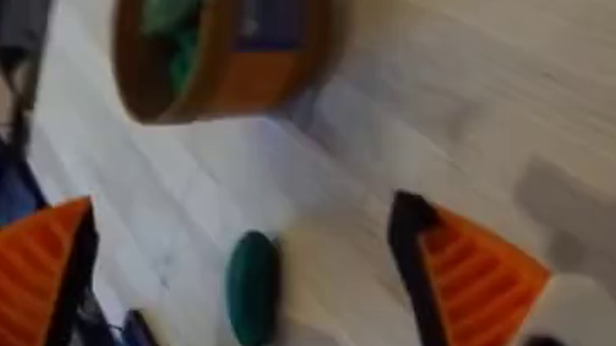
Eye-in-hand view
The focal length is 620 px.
Query: Which is nearest the camera out of the surface at (442, 172) and the surface at (39, 27)?
Result: the surface at (442, 172)
Query: Okay, how far behind the bucket at (258, 27) does the vegetable at (252, 292) sit? Roughly is fine.
Result: 76 mm
Query: Which object lies further away from the lens, the surface at (189, 228) or the surface at (464, 46)?
Result: the surface at (189, 228)
Query: camera to the surface at (326, 78) distance pls
Roughly is fine.
Result: 411 mm
Query: Depth to the surface at (87, 22), please. Roughly is fine.
Result: 744 mm
Query: Work out how far the surface at (615, 80) is from the camera's viewpoint. Roughly is fine.
Result: 276 mm
Query: Distance, the bucket at (258, 27) to the vegetable at (252, 292)? Roughly is fine.
Result: 185 mm
